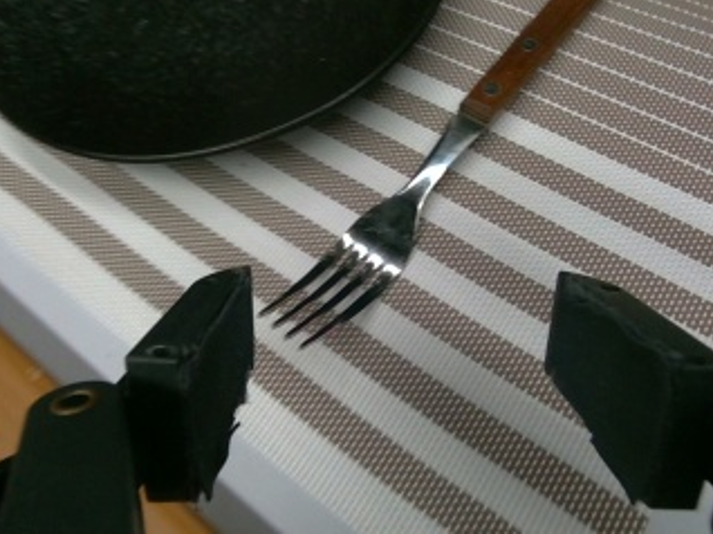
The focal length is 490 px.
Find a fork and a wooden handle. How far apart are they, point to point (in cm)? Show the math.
Fork: at (366, 259), depth ≈ 17.1 cm
Wooden handle: at (536, 41), depth ≈ 19.0 cm
Gap in the image plane ≈ 10.9 cm
Depth gap = 19.0 - 17.1 = 1.9 cm
Straight-line distance = sqrt(gap in the image plane^2 + depth gap^2) = sqrt(10.9^2 + 1.9^2) = 11.1 cm
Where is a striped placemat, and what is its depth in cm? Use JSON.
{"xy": [626, 180], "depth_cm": 17.3}
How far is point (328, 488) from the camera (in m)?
0.144
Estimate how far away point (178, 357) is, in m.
0.067
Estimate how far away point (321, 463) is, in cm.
14.7
